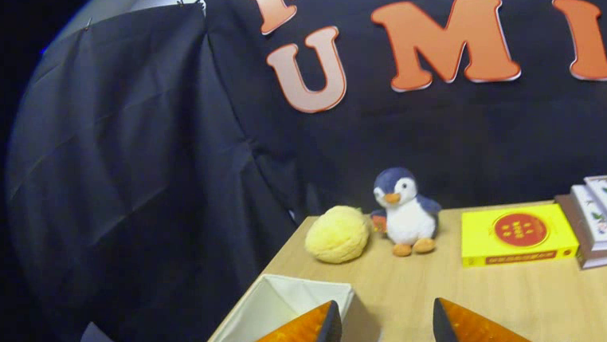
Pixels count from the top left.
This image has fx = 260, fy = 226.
<question>Compare the flat yellow box at (517, 234) with the yellow fluffy ball at (337, 233): which one is closer to the camera?</question>
<answer>flat yellow box</answer>
<question>Compare the wooden table at (581, 307) with the toy penguin at (408, 214): which one is closer to the camera?</question>
<answer>wooden table</answer>
<question>Compare pixel (244, 133) with pixel (326, 253): which one is closer to the camera?</question>
<answer>pixel (326, 253)</answer>
<question>Compare pixel (414, 161) with pixel (244, 33): which one is closer to the camera?</question>
<answer>pixel (414, 161)</answer>
